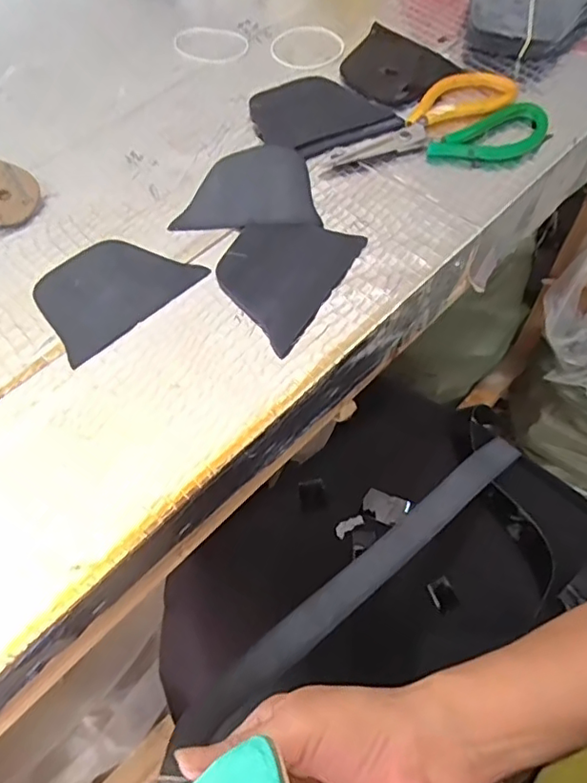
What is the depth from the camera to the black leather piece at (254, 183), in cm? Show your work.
Edge pixels: (168, 228), (322, 222)
True span parallel to the image plane ≈ 12.6 cm
Span in pixels = √((322 − 168)² + (228 − 222)²) = 154 px
Focal length ≈ 580 px
Distance from the camera = focal length × true span ÷ span in pixels = 580 × 12.6 ÷ 154 = 47.5 cm
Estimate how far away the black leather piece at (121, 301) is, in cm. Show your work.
Edge pixels: (69, 364), (208, 268)
True span parallel to the image plane ≈ 12.6 cm
Span in pixels = √((208 − 69)² + (364 − 268)²) = 169 px
Distance from the camera = focal length × true span ÷ span in pixels = 580 × 12.6 ÷ 169 = 43.2 cm
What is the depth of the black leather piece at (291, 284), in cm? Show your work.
Edge pixels: (363, 237), (276, 355)
True span parallel to the image plane ≈ 11.0 cm
Span in pixels = √((363 − 276)² + (355 − 237)²) = 147 px
Distance from the camera = focal length × true span ÷ span in pixels = 580 × 11.0 ÷ 147 = 43.4 cm
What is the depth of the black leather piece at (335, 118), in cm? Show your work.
Edge pixels: (249, 102), (402, 124)
True span parallel to the image plane ≈ 13.9 cm
Span in pixels = √((402 − 249)² + (124 − 102)²) = 155 px
Distance from the camera = focal length × true span ÷ span in pixels = 580 × 13.9 ÷ 155 = 52.0 cm
